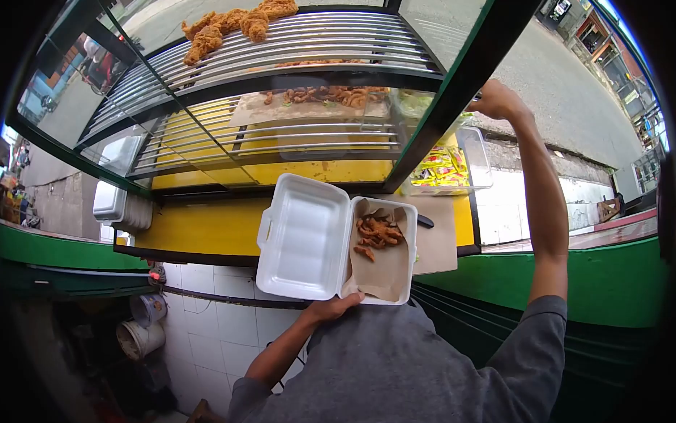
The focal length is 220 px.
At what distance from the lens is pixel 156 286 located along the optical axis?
113.8 centimetres

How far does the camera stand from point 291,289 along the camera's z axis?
1.081 feet

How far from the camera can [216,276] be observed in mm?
1270

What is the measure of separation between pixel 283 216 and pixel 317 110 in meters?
0.249

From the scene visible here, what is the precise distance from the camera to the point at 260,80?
1.163ft

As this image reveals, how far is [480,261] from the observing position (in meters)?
0.613

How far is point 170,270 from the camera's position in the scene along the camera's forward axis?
1.250 meters

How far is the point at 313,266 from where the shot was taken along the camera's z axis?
36.2cm

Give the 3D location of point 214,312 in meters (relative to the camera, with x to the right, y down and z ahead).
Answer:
(-0.844, 0.703, 1.242)

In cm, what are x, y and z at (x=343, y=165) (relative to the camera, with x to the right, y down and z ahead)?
(1.3, -10.5, 50.2)

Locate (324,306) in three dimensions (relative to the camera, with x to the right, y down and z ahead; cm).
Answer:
(-2.2, 16.1, 35.2)

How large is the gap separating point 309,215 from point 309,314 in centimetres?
17.6

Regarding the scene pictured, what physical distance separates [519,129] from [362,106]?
0.327 meters

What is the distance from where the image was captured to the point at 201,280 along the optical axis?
1.269 metres

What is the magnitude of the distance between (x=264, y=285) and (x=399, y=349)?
0.698 feet

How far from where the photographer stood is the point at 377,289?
379 mm
